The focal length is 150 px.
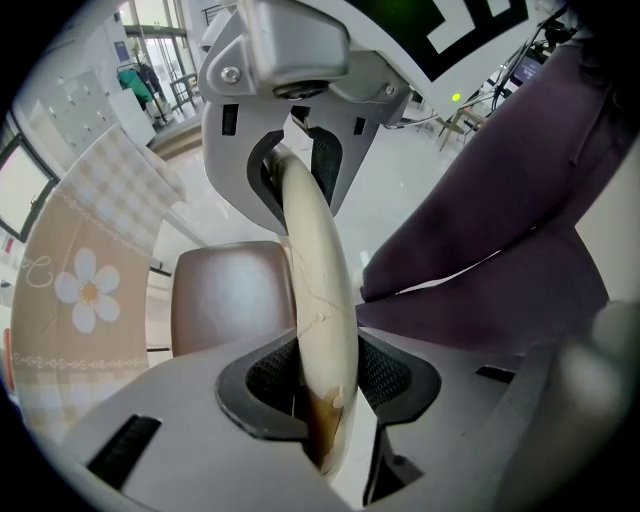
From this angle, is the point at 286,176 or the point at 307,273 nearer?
the point at 307,273

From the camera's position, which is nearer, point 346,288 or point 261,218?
point 346,288

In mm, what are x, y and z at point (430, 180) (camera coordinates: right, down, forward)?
(1013, -708, 1181)

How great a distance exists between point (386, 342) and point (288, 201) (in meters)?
0.104

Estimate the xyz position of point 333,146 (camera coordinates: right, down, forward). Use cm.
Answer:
(0.6, -6.7, 8.2)

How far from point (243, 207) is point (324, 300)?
0.074 m

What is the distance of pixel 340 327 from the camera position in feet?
0.224

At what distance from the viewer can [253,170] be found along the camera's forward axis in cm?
7.1

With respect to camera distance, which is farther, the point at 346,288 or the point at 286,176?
the point at 286,176

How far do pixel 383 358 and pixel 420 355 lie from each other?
0.056 ft

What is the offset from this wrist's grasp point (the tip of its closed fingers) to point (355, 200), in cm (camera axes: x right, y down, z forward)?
(21.3, -43.5, 90.5)

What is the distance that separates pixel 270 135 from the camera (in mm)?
60

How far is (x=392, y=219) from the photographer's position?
3.201 ft

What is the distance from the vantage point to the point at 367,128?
0.237 ft

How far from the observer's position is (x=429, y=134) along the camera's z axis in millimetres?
1629

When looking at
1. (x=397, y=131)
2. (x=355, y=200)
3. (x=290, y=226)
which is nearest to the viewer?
(x=290, y=226)

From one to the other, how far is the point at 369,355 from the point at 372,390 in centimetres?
2.3

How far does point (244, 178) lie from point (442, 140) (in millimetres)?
2901

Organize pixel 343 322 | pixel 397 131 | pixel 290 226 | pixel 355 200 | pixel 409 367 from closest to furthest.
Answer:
1. pixel 409 367
2. pixel 343 322
3. pixel 290 226
4. pixel 355 200
5. pixel 397 131

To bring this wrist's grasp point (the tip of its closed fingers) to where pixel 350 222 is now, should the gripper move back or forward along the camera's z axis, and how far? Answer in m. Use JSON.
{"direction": "forward", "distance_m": 0.837}

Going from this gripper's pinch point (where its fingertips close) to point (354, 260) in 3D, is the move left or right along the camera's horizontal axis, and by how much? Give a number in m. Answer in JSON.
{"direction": "right", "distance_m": 0.166}

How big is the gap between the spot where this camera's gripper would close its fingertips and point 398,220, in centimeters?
104.7

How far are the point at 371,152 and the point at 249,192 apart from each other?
1.563 m

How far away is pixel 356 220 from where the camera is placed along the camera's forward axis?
0.954 metres

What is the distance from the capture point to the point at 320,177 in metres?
0.108

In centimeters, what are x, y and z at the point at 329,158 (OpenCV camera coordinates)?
(0.4, -6.5, 9.2)

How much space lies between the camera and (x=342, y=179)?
3.94 inches
